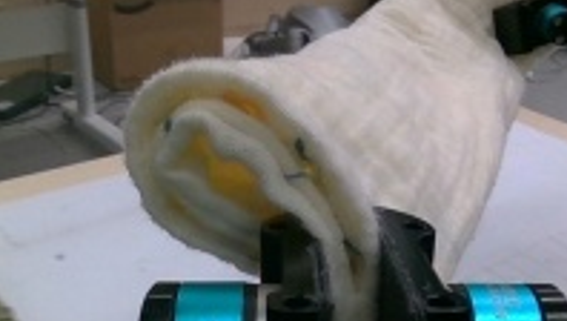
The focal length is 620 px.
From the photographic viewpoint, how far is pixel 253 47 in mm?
2813

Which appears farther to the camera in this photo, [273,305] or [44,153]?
[44,153]

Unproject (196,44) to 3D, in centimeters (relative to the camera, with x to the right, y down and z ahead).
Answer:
(-36.4, -47.7, 266.0)

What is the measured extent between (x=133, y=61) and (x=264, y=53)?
1.922ft

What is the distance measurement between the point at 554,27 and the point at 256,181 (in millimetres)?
233

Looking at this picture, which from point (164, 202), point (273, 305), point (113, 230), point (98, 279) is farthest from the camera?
point (113, 230)

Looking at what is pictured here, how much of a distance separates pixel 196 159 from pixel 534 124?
0.68 m

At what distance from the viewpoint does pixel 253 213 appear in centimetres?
11.9

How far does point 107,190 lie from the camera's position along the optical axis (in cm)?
50.4

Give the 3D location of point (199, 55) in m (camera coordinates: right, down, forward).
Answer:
(-0.358, -0.436, 2.696)

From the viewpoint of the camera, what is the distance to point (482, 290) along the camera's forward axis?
0.08 metres

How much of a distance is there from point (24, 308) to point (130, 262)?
0.07 metres

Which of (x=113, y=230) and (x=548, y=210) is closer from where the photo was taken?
(x=113, y=230)

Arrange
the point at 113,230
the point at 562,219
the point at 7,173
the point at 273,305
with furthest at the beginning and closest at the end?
the point at 7,173 > the point at 562,219 > the point at 113,230 > the point at 273,305

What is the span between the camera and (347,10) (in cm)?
346.5

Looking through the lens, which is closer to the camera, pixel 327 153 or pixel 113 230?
pixel 327 153

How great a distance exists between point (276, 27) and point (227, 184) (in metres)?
2.81

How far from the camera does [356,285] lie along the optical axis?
0.334 feet

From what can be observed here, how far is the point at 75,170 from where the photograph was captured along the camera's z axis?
55.9 cm

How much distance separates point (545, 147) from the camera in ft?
2.12

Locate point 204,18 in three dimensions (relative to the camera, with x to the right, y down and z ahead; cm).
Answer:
(-32.4, -57.6, 263.6)

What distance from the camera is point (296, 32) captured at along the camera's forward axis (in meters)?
2.72
